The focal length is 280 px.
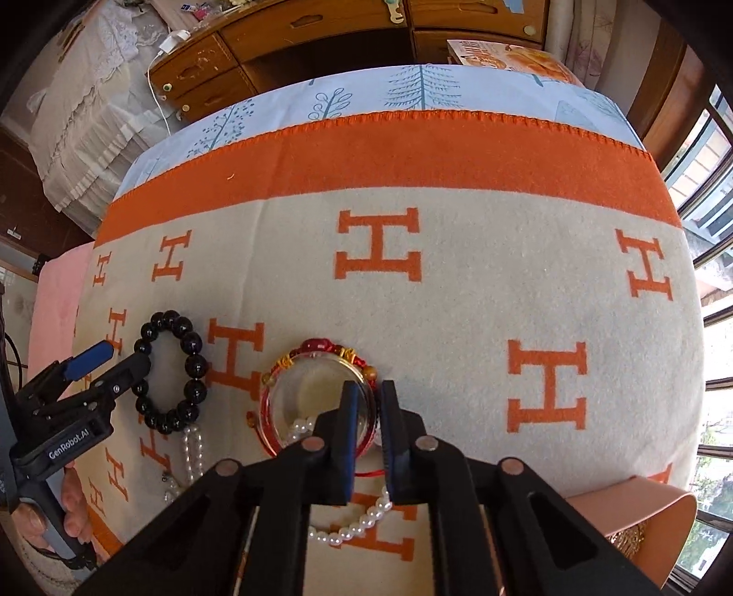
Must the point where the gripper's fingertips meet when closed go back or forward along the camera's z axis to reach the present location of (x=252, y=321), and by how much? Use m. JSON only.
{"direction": "forward", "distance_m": 0.024}

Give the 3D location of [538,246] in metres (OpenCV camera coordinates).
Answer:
(0.092, -0.037, 0.127)

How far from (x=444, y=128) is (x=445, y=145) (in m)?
0.018

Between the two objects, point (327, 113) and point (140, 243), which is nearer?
point (327, 113)

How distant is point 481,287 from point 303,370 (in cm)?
9.9

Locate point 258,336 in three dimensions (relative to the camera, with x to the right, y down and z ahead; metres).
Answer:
(-0.062, 0.011, 0.151)

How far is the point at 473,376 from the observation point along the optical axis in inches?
4.80

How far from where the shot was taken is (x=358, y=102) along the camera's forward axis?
0.599ft

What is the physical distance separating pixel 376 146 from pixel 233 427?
199 millimetres

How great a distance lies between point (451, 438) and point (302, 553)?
0.092 meters

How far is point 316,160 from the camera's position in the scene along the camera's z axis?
0.564ft

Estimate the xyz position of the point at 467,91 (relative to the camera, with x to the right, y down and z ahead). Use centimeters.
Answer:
(8.2, -18.4, 16.4)

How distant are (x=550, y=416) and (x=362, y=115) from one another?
0.759ft

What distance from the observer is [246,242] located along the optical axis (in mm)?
168

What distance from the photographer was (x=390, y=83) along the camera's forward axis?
0.184 m

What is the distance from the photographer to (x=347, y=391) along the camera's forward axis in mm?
111

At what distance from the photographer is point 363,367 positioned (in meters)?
0.131

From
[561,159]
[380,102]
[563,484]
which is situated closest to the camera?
[563,484]

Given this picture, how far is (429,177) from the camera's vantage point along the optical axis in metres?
0.150

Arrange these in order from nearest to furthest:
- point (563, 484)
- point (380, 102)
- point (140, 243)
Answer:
point (563, 484), point (380, 102), point (140, 243)

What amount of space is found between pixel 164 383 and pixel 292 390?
11.2cm

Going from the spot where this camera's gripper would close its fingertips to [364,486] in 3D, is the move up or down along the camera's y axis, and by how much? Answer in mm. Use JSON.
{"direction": "down", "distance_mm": 47}

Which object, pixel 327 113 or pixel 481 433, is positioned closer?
pixel 481 433

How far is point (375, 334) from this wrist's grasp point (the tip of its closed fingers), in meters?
0.028

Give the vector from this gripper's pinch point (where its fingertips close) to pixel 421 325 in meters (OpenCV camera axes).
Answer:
(0.025, -0.032, 0.003)

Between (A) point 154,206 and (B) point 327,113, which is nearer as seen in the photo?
(B) point 327,113

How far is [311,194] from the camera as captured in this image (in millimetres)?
165
